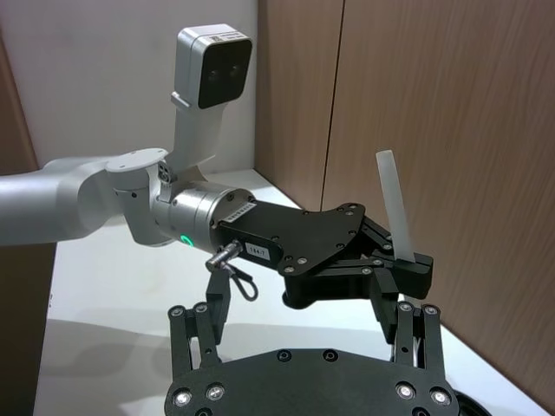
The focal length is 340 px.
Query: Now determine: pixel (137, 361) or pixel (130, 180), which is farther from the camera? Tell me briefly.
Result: Farther: pixel (137, 361)
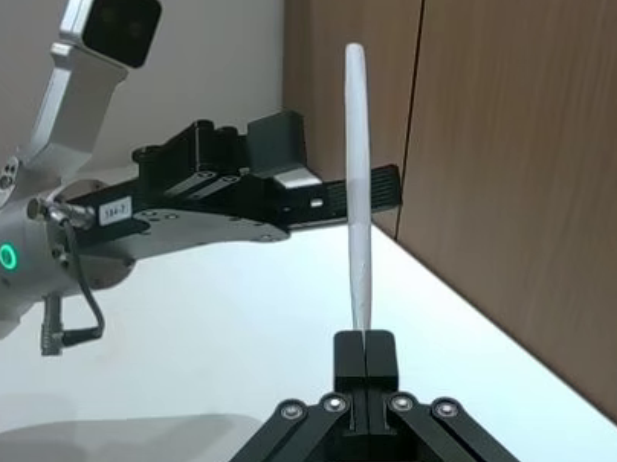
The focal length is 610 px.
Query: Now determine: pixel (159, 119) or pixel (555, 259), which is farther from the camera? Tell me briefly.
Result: Farther: pixel (159, 119)
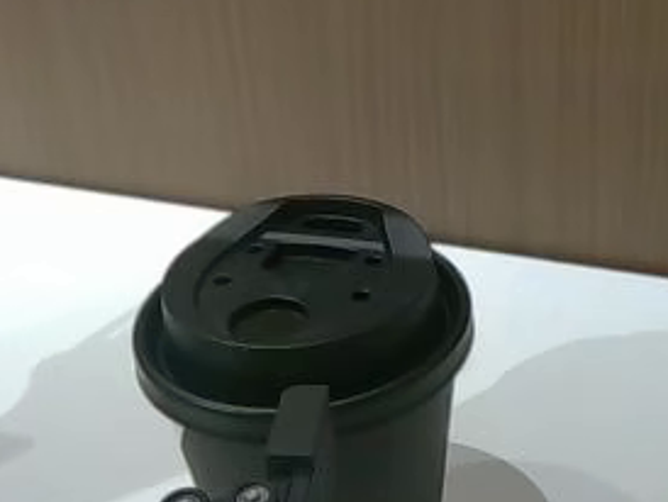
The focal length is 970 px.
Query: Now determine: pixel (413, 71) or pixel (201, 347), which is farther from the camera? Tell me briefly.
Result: Farther: pixel (413, 71)
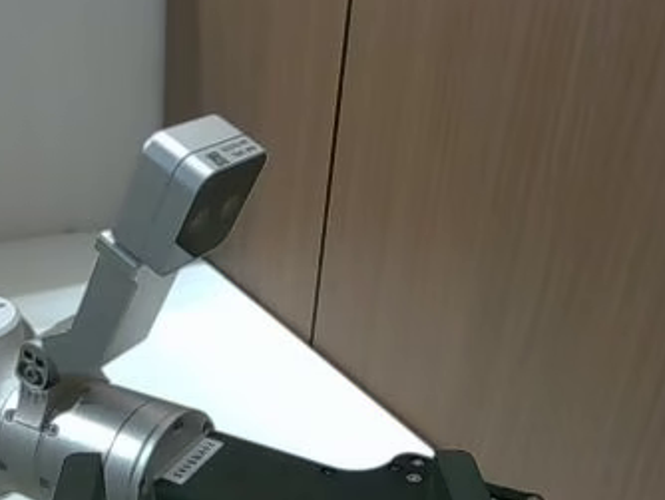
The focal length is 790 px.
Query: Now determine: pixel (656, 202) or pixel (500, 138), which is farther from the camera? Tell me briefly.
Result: Farther: pixel (500, 138)
